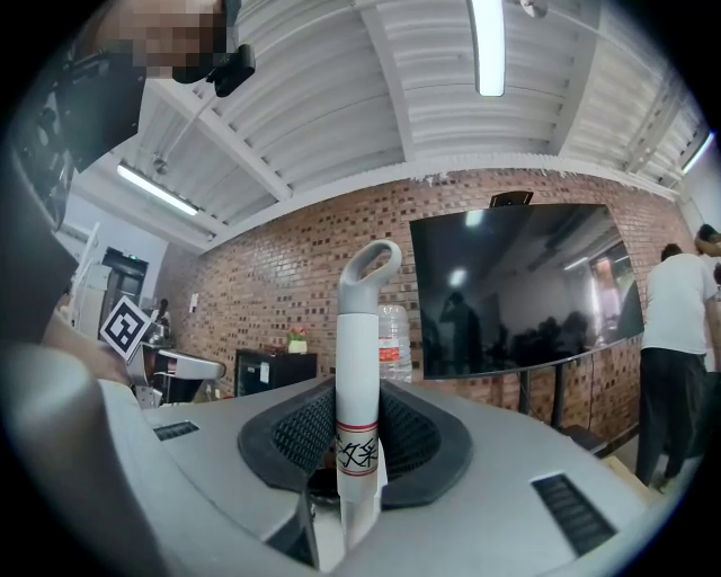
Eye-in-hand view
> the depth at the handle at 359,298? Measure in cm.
9.0 cm
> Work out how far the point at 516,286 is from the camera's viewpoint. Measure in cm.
56.3 cm
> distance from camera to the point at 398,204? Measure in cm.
135.6 cm
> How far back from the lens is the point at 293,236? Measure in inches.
66.0 in
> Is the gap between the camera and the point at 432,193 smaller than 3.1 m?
Yes
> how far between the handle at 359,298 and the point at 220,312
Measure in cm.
251.1 cm
